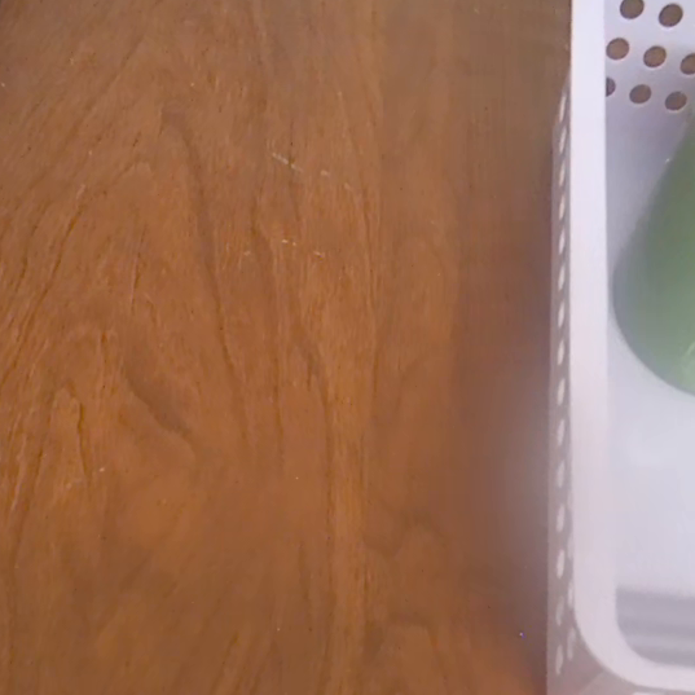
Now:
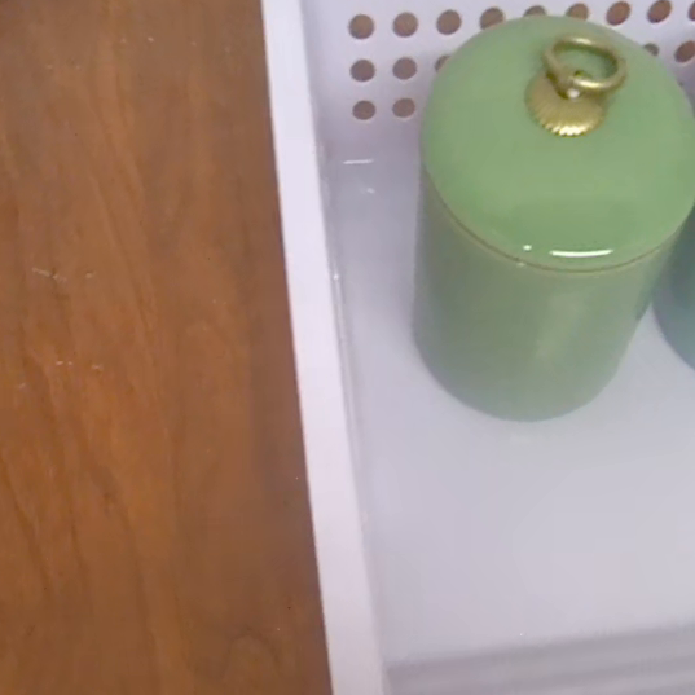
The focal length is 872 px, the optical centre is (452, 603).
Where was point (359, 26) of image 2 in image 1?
[630, 6]
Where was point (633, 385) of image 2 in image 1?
out of view
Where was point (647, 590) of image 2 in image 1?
out of view
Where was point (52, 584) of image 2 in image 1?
[249, 434]
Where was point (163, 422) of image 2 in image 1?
[372, 317]
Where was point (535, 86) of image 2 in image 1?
out of view
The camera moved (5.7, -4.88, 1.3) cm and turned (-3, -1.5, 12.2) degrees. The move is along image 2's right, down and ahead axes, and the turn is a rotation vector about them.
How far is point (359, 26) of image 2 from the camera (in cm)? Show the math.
Same point in image 1: (630, 6)
Lens distortion: small, but non-square pixels can throw off triangulation
Depth by eye: about 29.4 cm
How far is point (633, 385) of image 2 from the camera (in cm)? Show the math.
Same point in image 1: out of view, so can't triangulate
Depth by eye: about 31.7 cm
